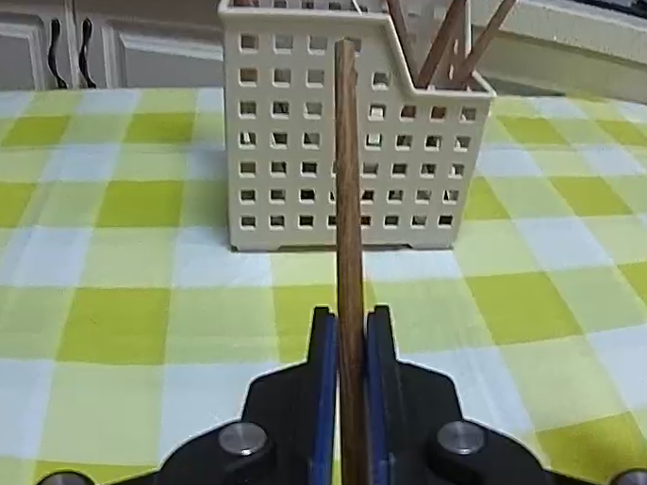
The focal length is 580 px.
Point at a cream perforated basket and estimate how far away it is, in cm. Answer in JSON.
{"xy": [420, 139], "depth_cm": 31.8}
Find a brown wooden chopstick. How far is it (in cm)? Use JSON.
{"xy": [356, 476], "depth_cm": 11.3}
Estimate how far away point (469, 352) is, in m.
0.29
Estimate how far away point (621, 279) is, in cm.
35.3
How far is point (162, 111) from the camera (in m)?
0.50
